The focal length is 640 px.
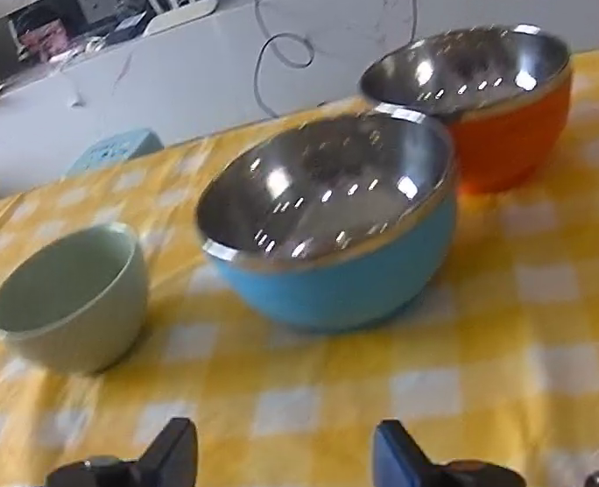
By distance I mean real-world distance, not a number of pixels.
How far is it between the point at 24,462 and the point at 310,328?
166 mm

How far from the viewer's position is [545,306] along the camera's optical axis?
0.288 metres

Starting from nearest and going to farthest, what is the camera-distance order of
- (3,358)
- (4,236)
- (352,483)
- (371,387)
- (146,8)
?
1. (352,483)
2. (371,387)
3. (3,358)
4. (4,236)
5. (146,8)

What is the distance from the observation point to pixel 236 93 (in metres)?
1.603

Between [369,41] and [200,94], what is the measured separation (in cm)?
44.2

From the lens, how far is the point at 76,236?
38.2 cm

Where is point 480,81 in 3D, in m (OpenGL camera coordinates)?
(0.113, 0.102, -0.393)

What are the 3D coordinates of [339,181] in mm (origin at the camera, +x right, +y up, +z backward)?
(21, 32, -341)

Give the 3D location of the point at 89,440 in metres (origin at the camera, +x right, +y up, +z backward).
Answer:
(-0.106, -0.098, -0.309)

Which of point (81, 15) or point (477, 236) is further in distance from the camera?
point (81, 15)

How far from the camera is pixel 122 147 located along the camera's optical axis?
55.49 inches

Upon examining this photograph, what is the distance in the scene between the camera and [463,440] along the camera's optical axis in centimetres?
24.4

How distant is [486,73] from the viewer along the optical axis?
392 millimetres

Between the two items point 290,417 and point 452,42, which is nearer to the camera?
point 290,417

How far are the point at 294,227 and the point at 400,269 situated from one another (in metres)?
0.080

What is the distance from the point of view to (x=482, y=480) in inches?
3.43

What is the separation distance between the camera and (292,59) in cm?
154.2

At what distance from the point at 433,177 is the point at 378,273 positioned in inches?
2.49

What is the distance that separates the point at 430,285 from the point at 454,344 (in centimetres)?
4.5

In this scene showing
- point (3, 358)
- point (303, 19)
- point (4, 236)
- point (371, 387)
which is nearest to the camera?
point (371, 387)

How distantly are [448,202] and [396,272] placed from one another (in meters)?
0.038

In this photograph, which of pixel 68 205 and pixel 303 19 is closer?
pixel 68 205

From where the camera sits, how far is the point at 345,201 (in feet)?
1.104
